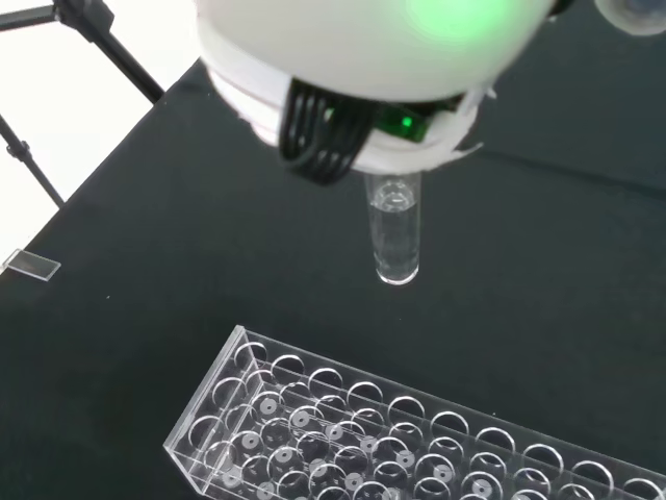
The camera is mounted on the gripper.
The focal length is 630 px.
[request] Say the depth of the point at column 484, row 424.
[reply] 398mm
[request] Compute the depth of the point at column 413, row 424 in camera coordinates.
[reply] 402mm
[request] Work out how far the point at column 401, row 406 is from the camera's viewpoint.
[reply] 407mm
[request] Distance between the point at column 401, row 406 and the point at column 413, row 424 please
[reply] 13mm
